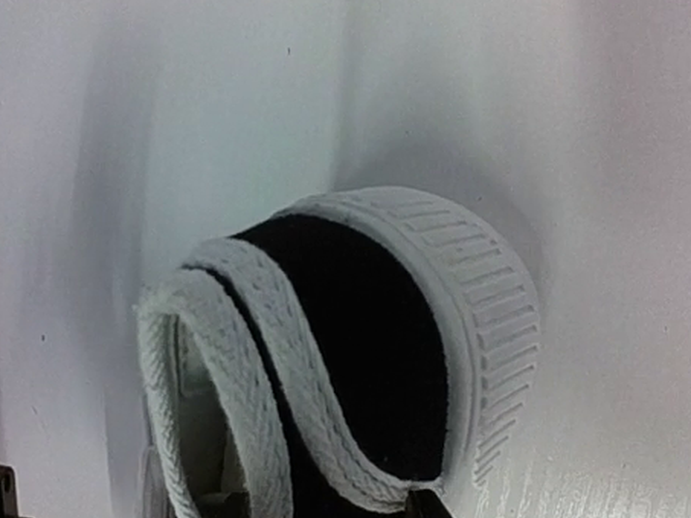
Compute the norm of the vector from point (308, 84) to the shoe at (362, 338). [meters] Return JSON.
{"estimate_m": 0.111}
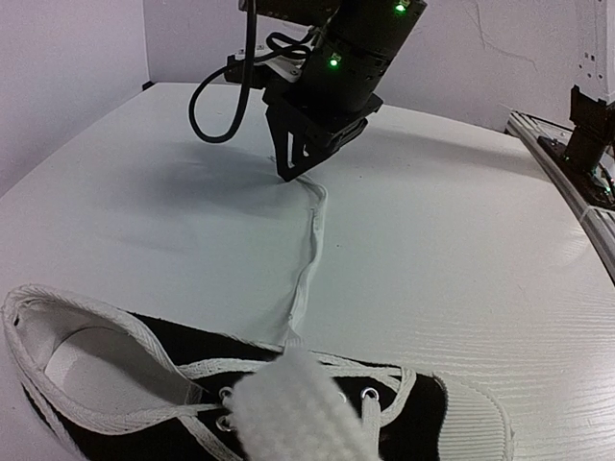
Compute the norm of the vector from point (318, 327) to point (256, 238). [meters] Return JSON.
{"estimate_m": 0.092}
